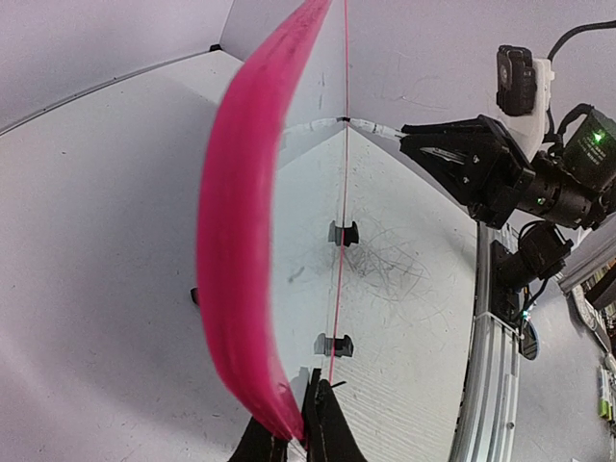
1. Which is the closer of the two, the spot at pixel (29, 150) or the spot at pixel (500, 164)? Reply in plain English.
Going with the spot at pixel (500, 164).
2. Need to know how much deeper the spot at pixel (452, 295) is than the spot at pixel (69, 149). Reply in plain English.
Depth difference is 11.8 centimetres.
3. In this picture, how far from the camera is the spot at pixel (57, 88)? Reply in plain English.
Around 38.7 centimetres.
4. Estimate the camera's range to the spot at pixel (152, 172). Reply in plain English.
The spot at pixel (152, 172) sits about 38.2 centimetres away.
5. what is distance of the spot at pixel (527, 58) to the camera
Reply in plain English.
Around 18.3 centimetres.
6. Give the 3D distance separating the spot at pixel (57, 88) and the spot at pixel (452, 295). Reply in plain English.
Around 70.5 centimetres.
